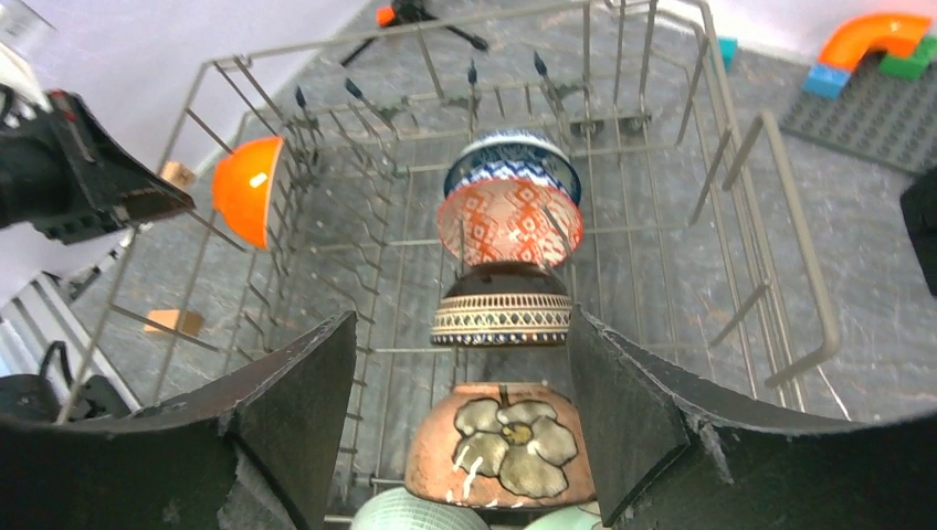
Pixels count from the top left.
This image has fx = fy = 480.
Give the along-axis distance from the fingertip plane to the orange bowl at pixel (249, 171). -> 26 centimetres
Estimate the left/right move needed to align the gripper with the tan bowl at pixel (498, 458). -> right: 2 centimetres
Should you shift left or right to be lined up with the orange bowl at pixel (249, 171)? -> left
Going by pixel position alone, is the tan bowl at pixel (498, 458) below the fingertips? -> yes
